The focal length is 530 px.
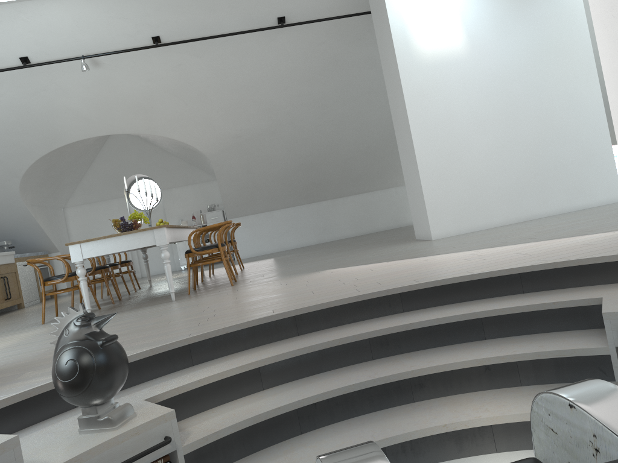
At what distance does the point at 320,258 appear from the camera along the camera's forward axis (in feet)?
24.6

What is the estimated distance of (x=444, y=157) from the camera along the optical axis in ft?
22.6

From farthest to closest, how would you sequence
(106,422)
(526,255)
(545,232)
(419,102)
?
(419,102), (545,232), (526,255), (106,422)

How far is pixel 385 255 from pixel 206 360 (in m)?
3.19

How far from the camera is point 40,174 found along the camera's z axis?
9907 mm

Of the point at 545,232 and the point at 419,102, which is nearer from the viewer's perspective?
the point at 545,232

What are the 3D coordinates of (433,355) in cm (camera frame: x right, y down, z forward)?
(72, 81, 307)

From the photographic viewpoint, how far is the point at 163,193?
12221 millimetres

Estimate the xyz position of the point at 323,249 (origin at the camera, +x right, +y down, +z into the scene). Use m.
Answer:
(0.25, 0.60, 9.49)

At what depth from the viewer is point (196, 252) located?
19.4 ft

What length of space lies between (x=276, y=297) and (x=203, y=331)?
100cm

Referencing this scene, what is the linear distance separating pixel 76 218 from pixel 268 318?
390 inches

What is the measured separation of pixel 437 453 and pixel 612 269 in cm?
161

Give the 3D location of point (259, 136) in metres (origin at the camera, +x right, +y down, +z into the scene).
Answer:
(-0.91, -1.47, 9.92)

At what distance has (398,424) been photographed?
2644mm

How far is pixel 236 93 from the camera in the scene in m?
9.04

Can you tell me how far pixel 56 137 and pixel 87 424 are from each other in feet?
25.3

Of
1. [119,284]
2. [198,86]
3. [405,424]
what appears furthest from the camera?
[119,284]

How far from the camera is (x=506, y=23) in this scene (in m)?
7.01

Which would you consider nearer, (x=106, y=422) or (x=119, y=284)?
(x=106, y=422)

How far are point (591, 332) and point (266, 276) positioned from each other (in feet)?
13.0

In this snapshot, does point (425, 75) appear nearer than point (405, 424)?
No

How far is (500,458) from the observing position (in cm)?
247
